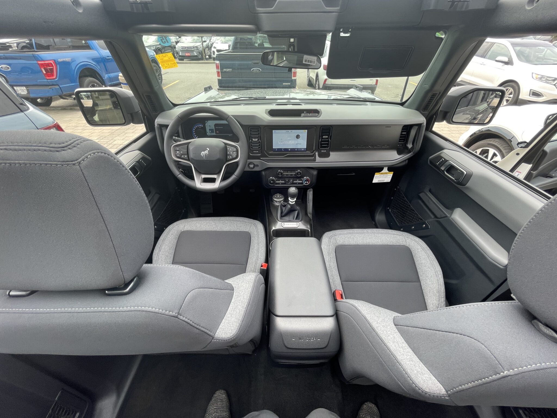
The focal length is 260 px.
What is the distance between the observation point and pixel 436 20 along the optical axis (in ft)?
4.42

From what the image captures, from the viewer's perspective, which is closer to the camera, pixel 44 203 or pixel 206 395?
pixel 44 203

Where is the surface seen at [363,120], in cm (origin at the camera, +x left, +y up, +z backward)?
(-61, 64, -184)

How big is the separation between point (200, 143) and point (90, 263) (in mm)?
1229

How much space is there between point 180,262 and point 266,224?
86 centimetres

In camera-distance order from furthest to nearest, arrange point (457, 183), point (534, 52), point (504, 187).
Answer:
point (534, 52), point (457, 183), point (504, 187)

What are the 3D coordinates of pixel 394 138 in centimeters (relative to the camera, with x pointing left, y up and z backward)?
(-89, 54, -197)

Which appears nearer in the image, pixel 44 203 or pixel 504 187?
pixel 44 203

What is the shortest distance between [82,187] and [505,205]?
166 centimetres

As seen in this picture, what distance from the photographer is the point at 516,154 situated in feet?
6.63

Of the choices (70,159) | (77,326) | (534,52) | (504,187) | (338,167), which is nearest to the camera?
(70,159)

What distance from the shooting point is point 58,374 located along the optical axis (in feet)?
3.44

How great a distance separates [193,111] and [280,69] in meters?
0.77

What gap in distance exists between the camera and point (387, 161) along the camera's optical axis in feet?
6.64

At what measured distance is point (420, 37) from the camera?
4.95ft

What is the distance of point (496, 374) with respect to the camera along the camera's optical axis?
1.72 ft

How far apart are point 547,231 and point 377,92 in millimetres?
1901

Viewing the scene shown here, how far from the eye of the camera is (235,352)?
3.84ft

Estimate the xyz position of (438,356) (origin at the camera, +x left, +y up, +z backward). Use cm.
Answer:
(-40, -37, -64)

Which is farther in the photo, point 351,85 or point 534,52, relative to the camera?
point 534,52

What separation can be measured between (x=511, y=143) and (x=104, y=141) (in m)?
4.53

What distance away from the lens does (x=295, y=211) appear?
212 cm

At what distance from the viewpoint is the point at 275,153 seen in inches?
78.4
